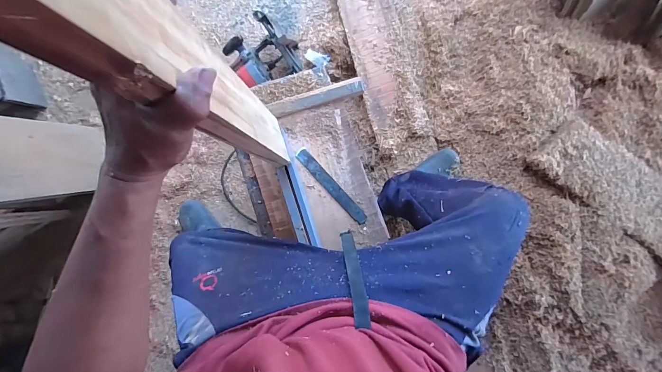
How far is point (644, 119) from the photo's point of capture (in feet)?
2.911

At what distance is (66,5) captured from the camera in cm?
12.9

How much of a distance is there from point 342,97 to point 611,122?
783mm

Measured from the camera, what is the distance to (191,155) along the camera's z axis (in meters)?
1.222

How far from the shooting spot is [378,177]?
3.661 feet

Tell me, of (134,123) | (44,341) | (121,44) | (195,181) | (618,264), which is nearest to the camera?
(121,44)

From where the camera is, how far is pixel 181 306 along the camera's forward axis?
588 mm

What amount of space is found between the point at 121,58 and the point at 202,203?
1119mm

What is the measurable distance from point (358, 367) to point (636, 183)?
0.962 metres

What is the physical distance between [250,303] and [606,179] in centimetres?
92.7

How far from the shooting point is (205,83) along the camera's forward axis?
0.215 meters

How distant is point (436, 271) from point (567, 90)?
0.789 m

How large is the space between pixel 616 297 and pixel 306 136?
93.1cm

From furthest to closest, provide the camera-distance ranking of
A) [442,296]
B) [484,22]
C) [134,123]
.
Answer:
[484,22]
[442,296]
[134,123]

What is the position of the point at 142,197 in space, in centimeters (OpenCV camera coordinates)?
(-15.2, 0.9, 26.4)

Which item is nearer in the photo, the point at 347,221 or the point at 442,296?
the point at 442,296

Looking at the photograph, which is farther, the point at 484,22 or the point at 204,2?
the point at 204,2

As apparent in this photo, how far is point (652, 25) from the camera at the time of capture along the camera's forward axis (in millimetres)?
960

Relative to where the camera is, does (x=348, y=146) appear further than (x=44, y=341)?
Yes

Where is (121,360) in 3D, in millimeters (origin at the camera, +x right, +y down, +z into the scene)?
(-182, 152, 283)

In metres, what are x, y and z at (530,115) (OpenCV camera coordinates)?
(0.559, -0.197, 0.910)

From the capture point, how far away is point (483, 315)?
0.513 m

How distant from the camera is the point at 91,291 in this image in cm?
26.3
